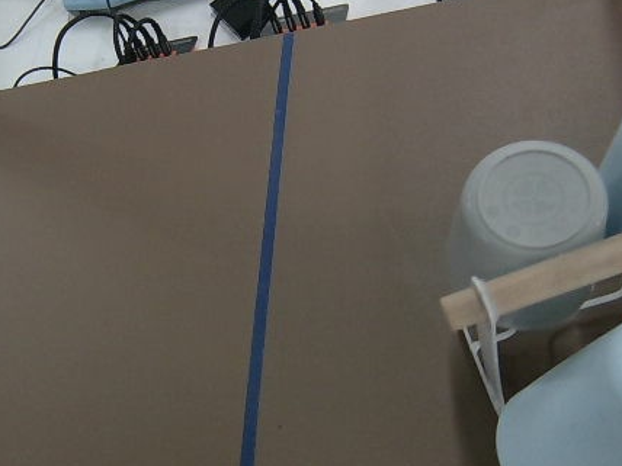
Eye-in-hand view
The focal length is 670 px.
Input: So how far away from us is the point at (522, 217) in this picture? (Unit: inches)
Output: The point at (522, 217) appears at a camera distance of 11 inches.
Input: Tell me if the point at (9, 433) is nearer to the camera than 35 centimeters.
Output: no
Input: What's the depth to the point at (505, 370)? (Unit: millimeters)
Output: Seen from the camera, the point at (505, 370) lies at a depth of 411 millimeters.
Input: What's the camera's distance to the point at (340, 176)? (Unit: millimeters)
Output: The z-distance from the camera to the point at (340, 176) is 510 millimeters.
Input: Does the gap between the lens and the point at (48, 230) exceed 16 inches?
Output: yes
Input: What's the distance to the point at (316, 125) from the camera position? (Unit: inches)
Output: Looking through the camera, the point at (316, 125) is about 21 inches away.
